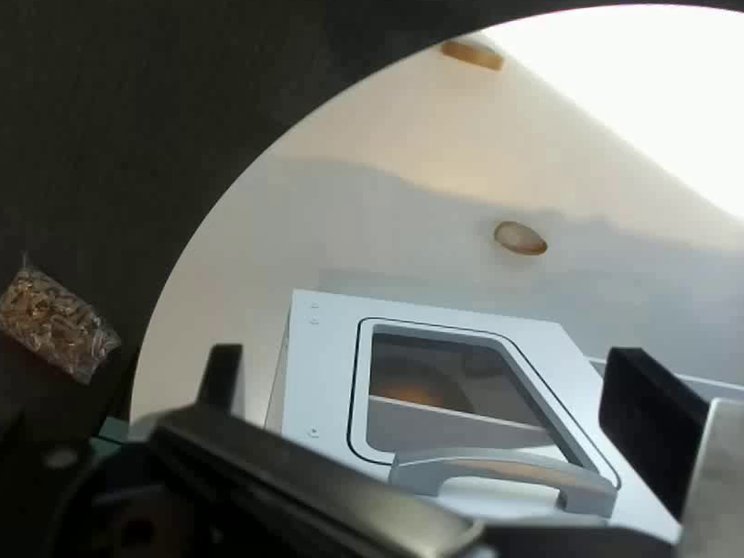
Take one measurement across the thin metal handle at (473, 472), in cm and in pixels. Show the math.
Actual span: about 12.5 cm
Opposite edges: (392, 463), (616, 490)
Apparent span = sqrt((616 - 392)^2 + (490 - 463)^2) = 226 px
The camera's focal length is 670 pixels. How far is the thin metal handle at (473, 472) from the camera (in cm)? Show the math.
Depth = focal length * actual span / apparent span = 670 * 12.5 / 226 = 37.1 cm
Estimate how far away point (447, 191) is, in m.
0.646
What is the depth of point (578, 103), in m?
0.614
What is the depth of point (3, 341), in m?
1.511
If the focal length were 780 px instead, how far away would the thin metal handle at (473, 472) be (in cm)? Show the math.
Depth = focal length * actual span / apparent span = 780 * 12.5 / 226 = 43.1 cm
